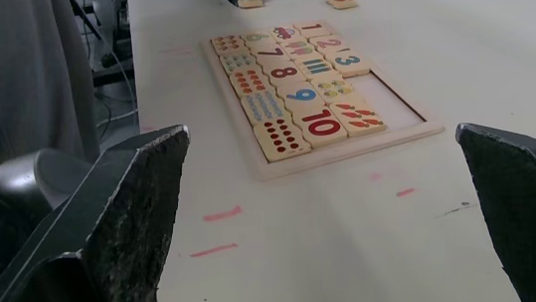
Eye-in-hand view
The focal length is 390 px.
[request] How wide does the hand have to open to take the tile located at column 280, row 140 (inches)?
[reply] 1.1 inches
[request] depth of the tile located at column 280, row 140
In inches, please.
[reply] 9.7 inches
